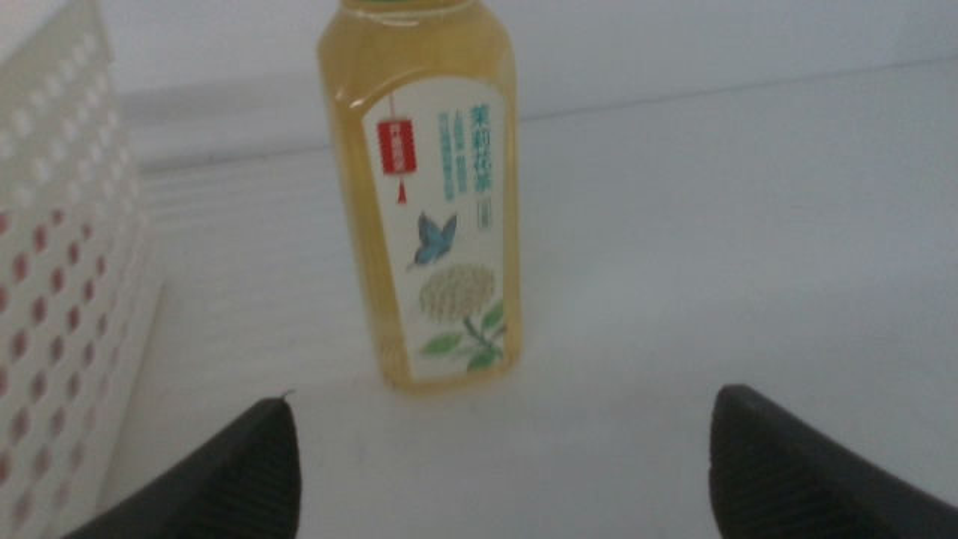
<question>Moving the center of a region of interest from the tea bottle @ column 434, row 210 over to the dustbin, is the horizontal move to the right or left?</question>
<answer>left</answer>
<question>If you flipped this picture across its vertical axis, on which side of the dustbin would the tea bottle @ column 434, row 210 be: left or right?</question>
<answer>left</answer>
